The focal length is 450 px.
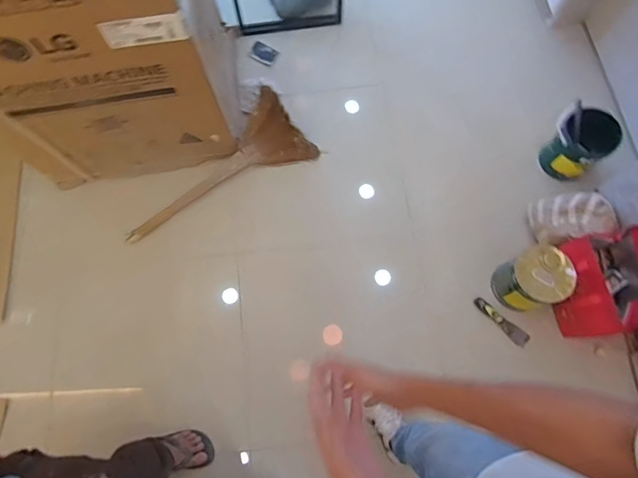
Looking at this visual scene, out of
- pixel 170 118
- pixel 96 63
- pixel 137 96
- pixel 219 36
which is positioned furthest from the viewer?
pixel 219 36

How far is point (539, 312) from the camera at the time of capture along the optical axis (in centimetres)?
138.0

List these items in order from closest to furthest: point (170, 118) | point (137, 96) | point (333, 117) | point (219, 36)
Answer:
point (137, 96), point (170, 118), point (219, 36), point (333, 117)

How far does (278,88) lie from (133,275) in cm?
85.6

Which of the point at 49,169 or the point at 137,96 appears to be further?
the point at 49,169

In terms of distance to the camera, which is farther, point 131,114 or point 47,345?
point 47,345

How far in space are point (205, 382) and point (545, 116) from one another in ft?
4.827

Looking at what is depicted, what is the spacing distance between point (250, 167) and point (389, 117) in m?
0.584

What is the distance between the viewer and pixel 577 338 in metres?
1.348

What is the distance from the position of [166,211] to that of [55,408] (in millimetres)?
682

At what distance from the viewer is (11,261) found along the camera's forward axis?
146.5cm

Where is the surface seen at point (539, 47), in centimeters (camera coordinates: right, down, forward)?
(80.3, -70.3, 164.9)

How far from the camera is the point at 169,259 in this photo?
5.076 feet

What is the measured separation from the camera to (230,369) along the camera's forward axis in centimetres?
155.2

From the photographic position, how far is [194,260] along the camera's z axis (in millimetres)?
1569

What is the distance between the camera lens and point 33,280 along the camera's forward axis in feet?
4.782

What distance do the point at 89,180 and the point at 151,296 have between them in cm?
44.4

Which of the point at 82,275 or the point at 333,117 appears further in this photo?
the point at 333,117

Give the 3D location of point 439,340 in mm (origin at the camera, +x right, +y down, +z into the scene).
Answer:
(369, 308, 1433)

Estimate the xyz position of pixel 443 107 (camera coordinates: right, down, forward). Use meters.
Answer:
(0.466, -0.496, 1.692)

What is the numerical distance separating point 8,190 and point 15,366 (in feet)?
1.890

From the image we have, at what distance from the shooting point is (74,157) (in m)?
1.386

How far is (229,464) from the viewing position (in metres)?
1.438
